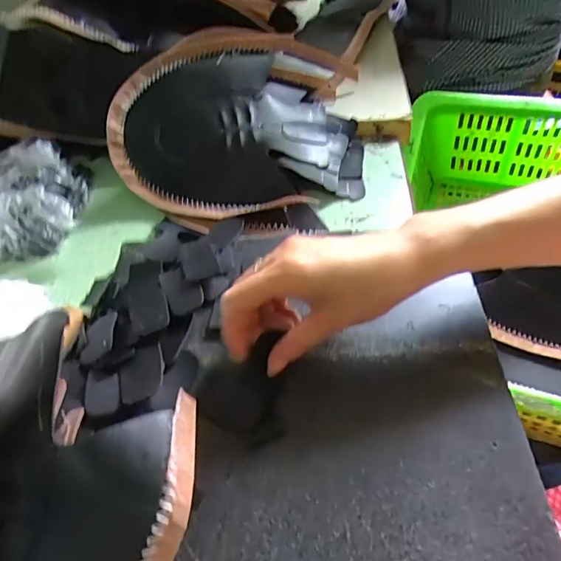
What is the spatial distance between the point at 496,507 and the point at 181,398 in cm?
18.9

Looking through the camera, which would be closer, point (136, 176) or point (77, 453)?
point (77, 453)

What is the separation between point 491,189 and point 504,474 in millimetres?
522

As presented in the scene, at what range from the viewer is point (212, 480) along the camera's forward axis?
283 millimetres

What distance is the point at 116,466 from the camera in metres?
0.246

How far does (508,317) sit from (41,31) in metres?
0.610

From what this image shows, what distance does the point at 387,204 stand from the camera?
0.477 metres

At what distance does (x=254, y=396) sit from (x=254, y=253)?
0.144 metres

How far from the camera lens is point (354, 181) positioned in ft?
1.615

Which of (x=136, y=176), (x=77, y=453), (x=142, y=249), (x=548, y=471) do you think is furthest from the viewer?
(x=548, y=471)

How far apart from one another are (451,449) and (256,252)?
8.73 inches

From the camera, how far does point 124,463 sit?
24.8cm

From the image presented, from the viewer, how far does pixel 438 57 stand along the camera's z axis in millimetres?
861

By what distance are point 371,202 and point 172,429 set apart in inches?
12.15

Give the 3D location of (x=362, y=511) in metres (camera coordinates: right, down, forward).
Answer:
(0.047, 0.132, 0.266)

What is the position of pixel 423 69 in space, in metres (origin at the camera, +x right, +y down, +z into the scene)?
(0.274, -0.405, 0.896)

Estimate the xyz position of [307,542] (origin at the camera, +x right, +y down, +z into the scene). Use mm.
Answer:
(15, 145, 258)

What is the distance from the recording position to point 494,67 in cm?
82.8

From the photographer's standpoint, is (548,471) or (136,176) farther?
(548,471)

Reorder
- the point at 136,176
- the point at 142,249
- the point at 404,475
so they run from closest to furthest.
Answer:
the point at 404,475 → the point at 142,249 → the point at 136,176

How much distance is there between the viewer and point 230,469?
28.6 cm

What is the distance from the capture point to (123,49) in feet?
1.682
